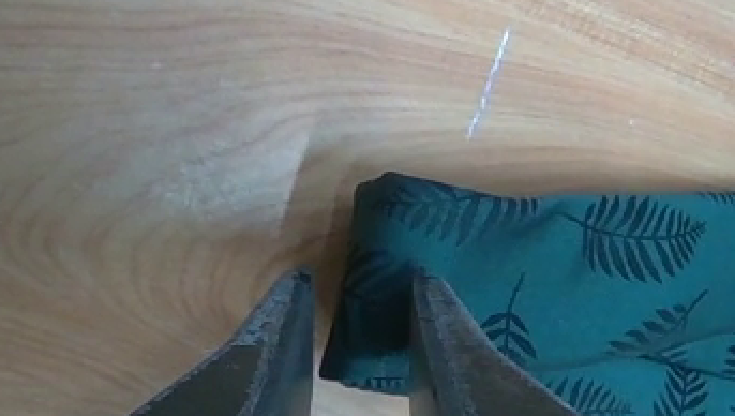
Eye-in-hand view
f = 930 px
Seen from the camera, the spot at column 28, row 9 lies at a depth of 140 millimeters.
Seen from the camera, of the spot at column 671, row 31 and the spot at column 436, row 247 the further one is the spot at column 671, row 31.
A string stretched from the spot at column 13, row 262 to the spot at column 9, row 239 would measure 4 millimeters.
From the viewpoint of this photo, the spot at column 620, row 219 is 190 millimeters away.
